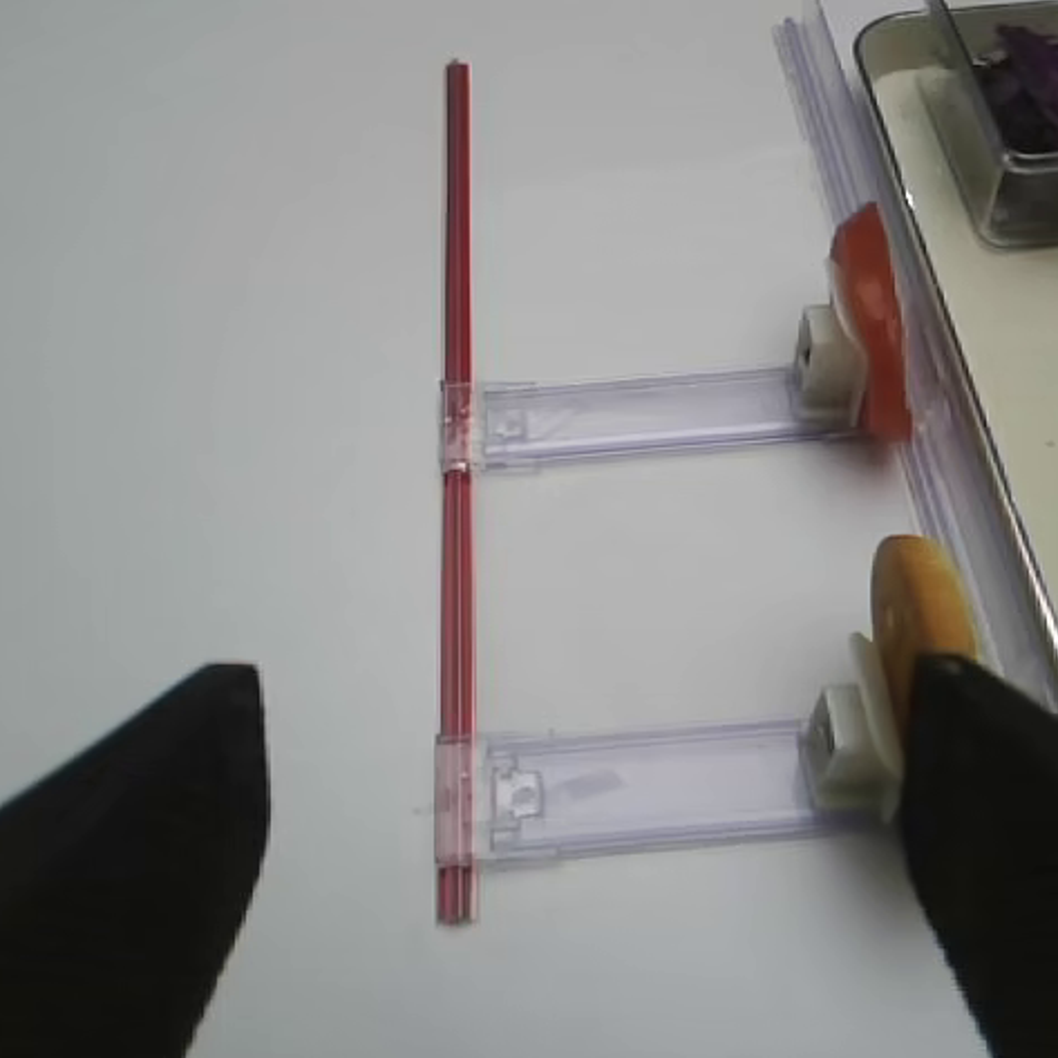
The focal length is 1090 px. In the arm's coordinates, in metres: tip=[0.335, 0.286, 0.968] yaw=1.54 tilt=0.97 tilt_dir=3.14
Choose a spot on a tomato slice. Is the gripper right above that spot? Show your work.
Tomato slice: at (871, 320)
Going straight down, the gripper lands at: (605, 1026)
Gap right in the picture ≈ 0.092 m
Gap up in the picture ≈ 0.198 m
Picture right, in the arm's axes = (cos(yaw), sin(yaw)) = (cos(1.54), sin(1.54)) = (0.031, 1.000)
Picture up, in the arm's axes = (-sin(yaw), cos(yaw)) = (-1.000, 0.031)
Move = gap right * picture right + gap up * picture up = 0.092 * (0.031, 1.000) + 0.198 * (-1.000, 0.031) = (-0.195, 0.098) m
Goal = tip + move = (0.335, 0.286) + (-0.195, 0.098) = (0.140, 0.384) m
Distance to move = sqrt((-0.195)^2 + 0.098^2) = 0.218 m
Lined up (within 0.02 m)? 0.218 >= 0.02, so no
